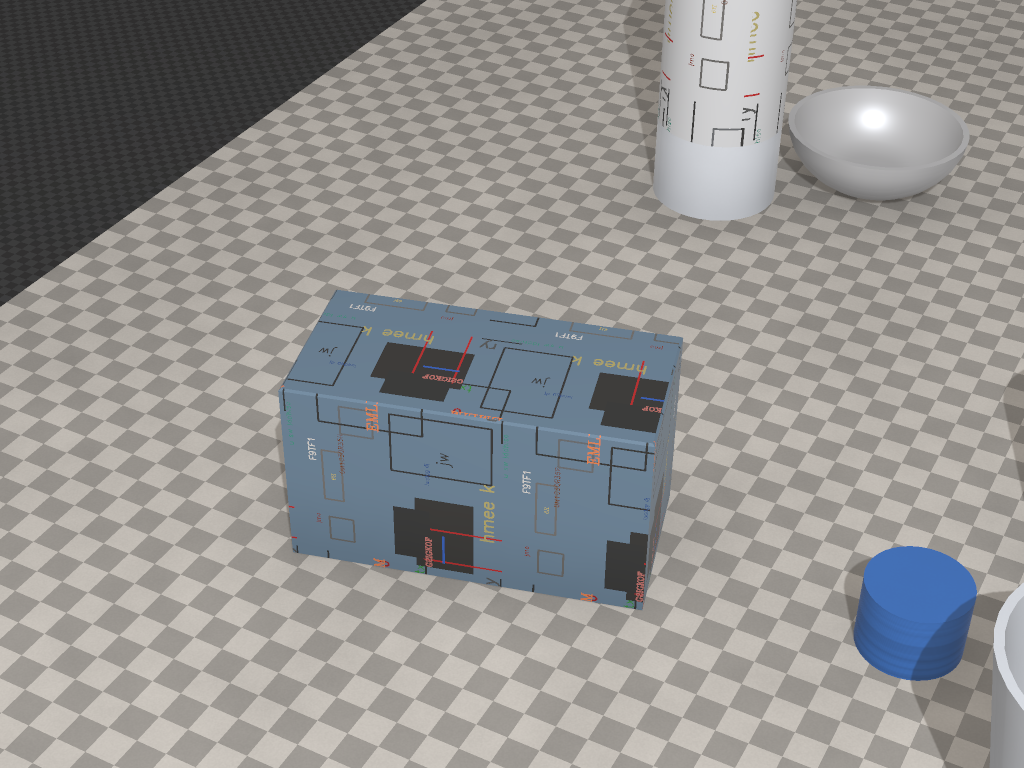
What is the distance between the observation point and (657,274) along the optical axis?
30.60 inches

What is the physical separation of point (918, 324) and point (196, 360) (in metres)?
0.32

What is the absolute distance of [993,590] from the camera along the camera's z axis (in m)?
0.61

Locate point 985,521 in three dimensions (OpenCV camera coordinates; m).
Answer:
(0.180, 0.052, 0.641)

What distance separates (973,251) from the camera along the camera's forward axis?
0.80m

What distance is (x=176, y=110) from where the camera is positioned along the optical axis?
2.21m

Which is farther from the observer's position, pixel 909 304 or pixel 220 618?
pixel 909 304

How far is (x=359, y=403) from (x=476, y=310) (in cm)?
6.7

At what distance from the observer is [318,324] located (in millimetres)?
609

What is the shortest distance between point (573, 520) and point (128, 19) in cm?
202.3

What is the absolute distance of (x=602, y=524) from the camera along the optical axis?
1.904ft

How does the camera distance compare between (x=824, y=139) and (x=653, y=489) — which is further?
(x=824, y=139)

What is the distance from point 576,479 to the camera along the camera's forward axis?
0.57 meters

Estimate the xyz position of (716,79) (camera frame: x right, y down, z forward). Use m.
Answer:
(0.093, -0.139, 0.772)

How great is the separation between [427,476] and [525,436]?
4.2cm

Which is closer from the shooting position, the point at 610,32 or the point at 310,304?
the point at 310,304

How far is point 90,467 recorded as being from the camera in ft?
2.17
